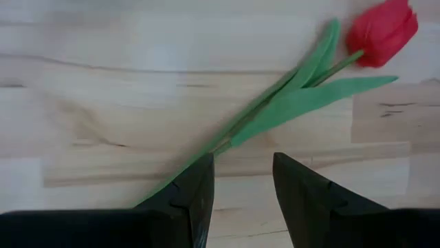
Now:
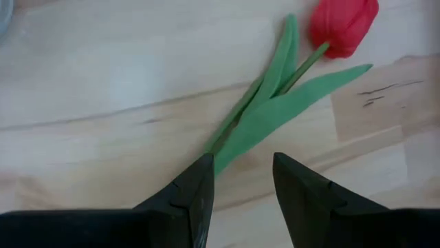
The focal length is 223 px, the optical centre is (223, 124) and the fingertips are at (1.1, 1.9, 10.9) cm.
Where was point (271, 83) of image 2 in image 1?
[304, 76]
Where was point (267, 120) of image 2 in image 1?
[293, 107]
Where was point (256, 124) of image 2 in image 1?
[282, 108]
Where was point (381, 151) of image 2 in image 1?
[387, 160]
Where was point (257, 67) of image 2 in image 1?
[294, 60]
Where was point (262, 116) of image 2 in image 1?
[290, 102]
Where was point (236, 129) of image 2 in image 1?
[264, 109]
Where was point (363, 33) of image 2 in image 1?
[398, 47]
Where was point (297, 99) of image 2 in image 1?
[323, 95]
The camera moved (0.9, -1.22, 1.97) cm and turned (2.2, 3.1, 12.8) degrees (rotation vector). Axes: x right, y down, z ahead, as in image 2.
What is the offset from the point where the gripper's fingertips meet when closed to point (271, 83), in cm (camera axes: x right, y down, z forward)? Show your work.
Same point in image 1: (304, 76)
Lens distortion: small
With the camera's turn undone = (304, 76) rotated by (-2.2, -3.1, -12.8) degrees = (279, 71)
Parallax in y = 71 - 83 = -12 px
Pixels from centre = 71 - 124 = -53 px
Depth = (focal length · move down - pixels from centre · move ahead) / parallax = (223 · (-1.22) - (-53) · 1.97) / (-12) = (-272.06 - (-104.41)) / (-12) = -167.65 / (-12) = 14.0 cm
Right of the camera = (x - centre x) · depth / focal length = (271 - 223) · 14.0 / 223 = 3.0 cm
Down from the camera = (y - centre y) · depth / focal length = (83 - 124) · 14.0 / 223 = -2.6 cm
Offset = (right, down, depth) - fingertips = (3.0, -2.6, 14.0) - (1.1, 1.9, 10.9) = (1.9, -4.5, 3.1) cm
Between the fingers? no
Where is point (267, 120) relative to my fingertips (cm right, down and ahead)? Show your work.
Same point in image 1: (293, 107)
Lens distortion: small
With the camera's turn undone = (293, 107) rotated by (-2.2, -3.1, -12.8) degrees = (275, 102)
Parallax in y = 102 - 120 = -18 px
Pixels from centre = 102 - 124 = -22 px
Depth = (focal length · move down - pixels from centre · move ahead) / parallax = (223 · (-1.22) - (-22) · 1.97) / (-18) = (-272.06 - (-43.34)) / (-18) = -228.72 / (-18) = 12.7 cm
Right of the camera = (x - centre x) · depth / focal length = (267 - 223) · 12.7 / 223 = 2.5 cm
Down from the camera = (y - centre y) · depth / focal length = (120 - 124) · 12.7 / 223 = -0.2 cm
Offset = (right, down, depth) - fingertips = (2.5, -0.2, 12.7) - (1.1, 1.9, 10.9) = (1.4, -2.1, 1.8) cm
Between the fingers? no
